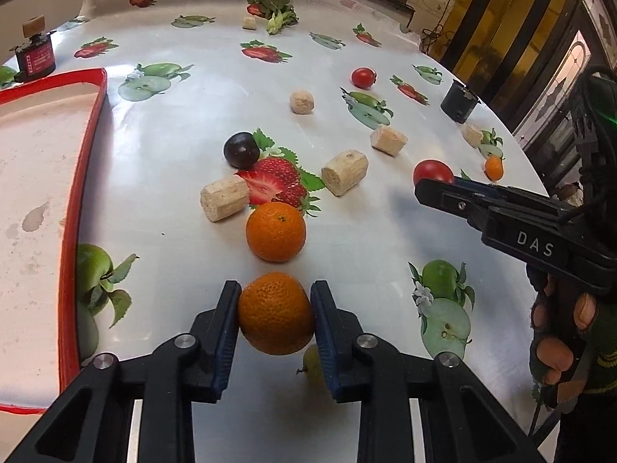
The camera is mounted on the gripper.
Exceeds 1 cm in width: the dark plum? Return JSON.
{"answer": true}
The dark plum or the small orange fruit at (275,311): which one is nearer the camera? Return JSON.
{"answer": "small orange fruit"}
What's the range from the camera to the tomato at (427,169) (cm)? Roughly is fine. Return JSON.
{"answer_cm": 18}
